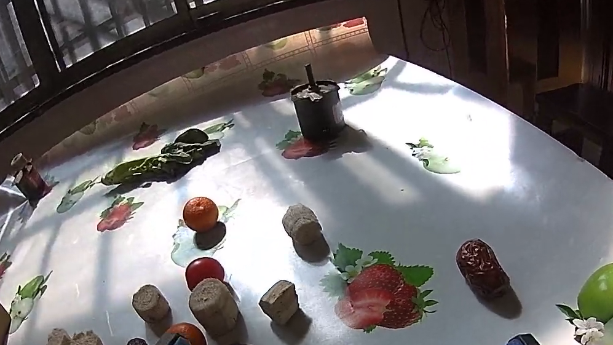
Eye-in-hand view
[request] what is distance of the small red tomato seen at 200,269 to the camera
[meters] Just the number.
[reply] 0.275
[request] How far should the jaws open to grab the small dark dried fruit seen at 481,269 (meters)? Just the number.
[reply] 0.024
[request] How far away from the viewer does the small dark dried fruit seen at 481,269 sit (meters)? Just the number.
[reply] 0.226
